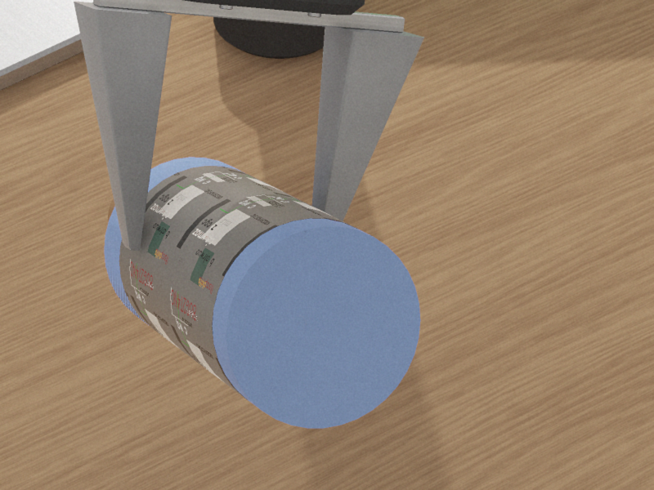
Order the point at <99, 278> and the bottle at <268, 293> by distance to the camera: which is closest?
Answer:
the bottle at <268, 293>
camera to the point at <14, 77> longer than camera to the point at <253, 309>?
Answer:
yes
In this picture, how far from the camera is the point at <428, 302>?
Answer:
1134 millimeters
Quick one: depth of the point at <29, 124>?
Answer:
1231 millimeters
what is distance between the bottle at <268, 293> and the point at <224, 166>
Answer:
138 millimeters
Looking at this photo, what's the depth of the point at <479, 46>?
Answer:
1284 millimeters
